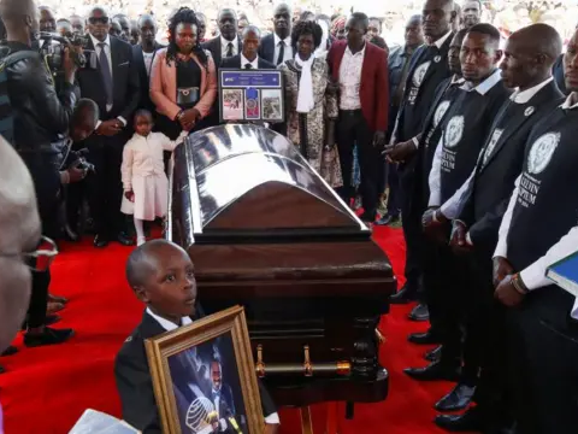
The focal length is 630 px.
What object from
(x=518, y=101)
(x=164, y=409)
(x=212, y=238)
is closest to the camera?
(x=164, y=409)

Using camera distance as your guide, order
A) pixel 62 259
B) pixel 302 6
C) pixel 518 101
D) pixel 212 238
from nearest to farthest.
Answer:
pixel 212 238, pixel 518 101, pixel 62 259, pixel 302 6

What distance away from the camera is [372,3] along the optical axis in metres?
8.53

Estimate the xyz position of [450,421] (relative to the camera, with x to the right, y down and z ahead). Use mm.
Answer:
(685, 864, 2641)

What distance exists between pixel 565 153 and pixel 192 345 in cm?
130

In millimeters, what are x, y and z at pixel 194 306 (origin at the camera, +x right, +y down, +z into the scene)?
(-271, 258, 1836)

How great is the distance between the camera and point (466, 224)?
2739mm

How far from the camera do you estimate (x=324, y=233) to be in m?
2.06

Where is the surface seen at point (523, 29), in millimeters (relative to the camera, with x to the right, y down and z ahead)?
(949, -760, 2514)

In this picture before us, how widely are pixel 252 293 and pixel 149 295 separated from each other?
1.10 ft

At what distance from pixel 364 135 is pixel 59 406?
3.82 metres

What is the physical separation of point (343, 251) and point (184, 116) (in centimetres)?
331

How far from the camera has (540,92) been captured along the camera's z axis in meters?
2.44

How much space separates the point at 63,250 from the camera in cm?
520

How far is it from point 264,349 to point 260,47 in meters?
4.61

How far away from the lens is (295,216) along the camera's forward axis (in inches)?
82.1

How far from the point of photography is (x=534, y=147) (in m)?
2.14

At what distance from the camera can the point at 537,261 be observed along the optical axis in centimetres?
206

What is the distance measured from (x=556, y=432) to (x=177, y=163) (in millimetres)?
2227

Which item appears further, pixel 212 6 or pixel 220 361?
pixel 212 6

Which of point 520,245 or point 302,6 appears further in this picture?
point 302,6

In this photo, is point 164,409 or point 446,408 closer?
point 164,409

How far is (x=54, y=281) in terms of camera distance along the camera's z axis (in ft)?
14.7
